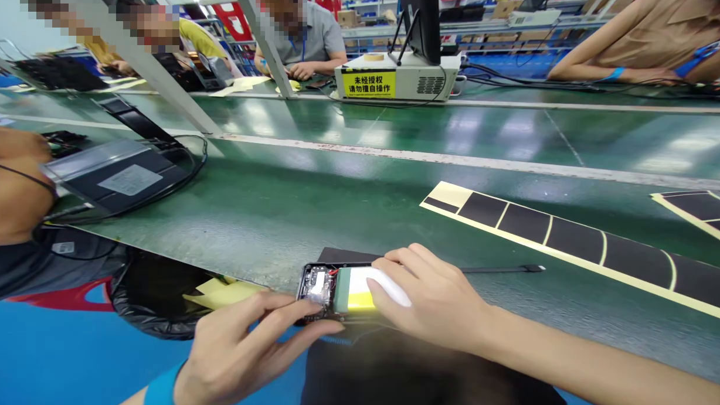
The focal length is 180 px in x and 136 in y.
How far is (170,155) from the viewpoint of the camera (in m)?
0.482

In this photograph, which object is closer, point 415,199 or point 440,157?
point 415,199

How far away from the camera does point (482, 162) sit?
41.1cm

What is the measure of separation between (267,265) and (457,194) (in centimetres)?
36.3

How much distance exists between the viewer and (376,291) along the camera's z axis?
0.585 ft

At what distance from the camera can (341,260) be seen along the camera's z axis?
27.2 cm

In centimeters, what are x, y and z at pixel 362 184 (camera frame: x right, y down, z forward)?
(0.5, -4.9, 38.3)

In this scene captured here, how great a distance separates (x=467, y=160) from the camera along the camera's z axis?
0.416 meters

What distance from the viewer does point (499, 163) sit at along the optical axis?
0.408 metres

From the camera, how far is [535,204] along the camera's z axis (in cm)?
31.8

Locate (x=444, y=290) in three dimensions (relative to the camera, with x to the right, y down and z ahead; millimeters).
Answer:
(70, 97, 149)

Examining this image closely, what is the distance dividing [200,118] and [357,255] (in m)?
0.694

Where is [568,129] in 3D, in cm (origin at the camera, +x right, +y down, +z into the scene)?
(109.4, -50.9, 94.3)

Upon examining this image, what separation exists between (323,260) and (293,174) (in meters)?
0.271

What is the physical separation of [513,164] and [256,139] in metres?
0.699

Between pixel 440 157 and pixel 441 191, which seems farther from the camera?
pixel 440 157

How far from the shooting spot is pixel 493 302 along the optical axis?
0.218 meters

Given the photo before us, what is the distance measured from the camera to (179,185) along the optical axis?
1.452 ft

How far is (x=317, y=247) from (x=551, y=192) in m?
0.448

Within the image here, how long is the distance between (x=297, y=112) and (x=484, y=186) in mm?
981
